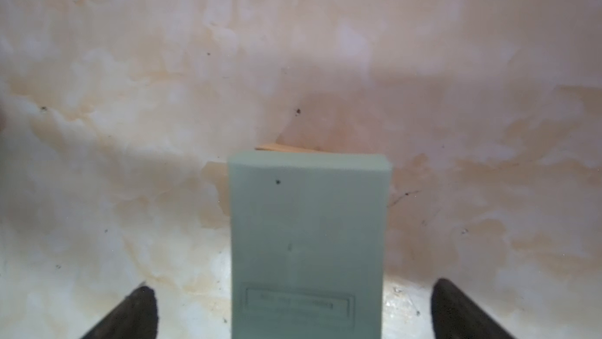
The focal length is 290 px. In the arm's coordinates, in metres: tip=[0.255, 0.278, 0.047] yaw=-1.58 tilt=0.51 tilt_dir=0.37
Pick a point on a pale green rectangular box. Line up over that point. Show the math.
Pale green rectangular box: pixel (308, 235)
Spot straight below the gripper: (296, 299)
Offset right in the picture ≈ 0.005 m
Offset up in the picture ≈ 0.021 m
Picture right, in the arm's axes = (cos(yaw), sin(yaw)) = (cos(-1.58), sin(-1.58)) = (-0.009, -1.000)
Picture up, in the arm's axes = (-sin(yaw), cos(yaw)) = (1.000, -0.009)
Move = offset right × picture right + offset up × picture up = 0.005 × (-0.009, -1.000) + 0.021 × (1.000, -0.009) = (0.021, -0.005) m
Target = tip + move = (0.255, 0.278) + (0.021, -0.005) = (0.276, 0.273) m
Distance to move = √(0.021² + (-0.005)²) = 0.022 m
Lined up to begin with (within 0.02 m)? 0.022 ≥ 0.02, so no
